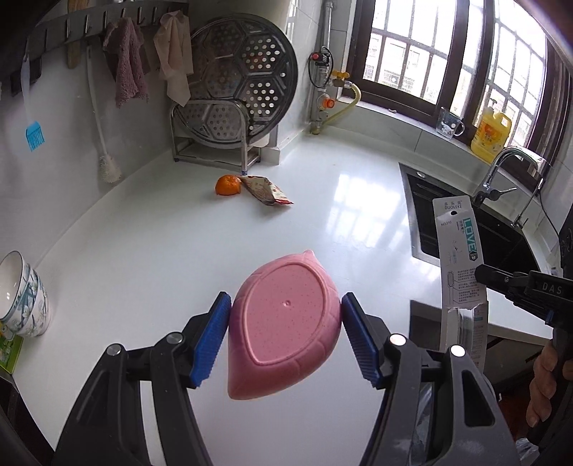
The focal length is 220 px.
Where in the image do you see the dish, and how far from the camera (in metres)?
(285, 328), 0.094 metres

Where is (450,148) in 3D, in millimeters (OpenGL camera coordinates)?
(589, 327, -571)

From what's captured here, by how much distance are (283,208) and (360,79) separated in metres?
0.709

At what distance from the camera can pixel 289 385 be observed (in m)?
0.089

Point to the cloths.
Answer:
(129, 72)

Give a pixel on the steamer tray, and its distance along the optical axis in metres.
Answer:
[244,82], 0.346 metres

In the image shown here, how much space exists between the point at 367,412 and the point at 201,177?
52.1 centimetres

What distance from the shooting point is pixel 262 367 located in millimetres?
84

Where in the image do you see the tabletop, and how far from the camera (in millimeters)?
[172, 251], 307 millimeters

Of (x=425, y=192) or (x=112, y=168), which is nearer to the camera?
(x=112, y=168)

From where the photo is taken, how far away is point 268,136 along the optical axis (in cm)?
41.7

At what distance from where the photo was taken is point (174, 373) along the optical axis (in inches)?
2.18

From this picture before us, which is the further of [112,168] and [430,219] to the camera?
[430,219]

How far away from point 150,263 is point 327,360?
28.2 centimetres

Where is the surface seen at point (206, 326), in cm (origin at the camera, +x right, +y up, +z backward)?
(-3.5, -3.7, -8.6)

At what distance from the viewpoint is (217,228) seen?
351 millimetres

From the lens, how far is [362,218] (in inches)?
16.02

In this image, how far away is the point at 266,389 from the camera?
0.085 metres

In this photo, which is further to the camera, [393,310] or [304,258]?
[393,310]

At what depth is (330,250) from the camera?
341 millimetres

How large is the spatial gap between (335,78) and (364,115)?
167mm
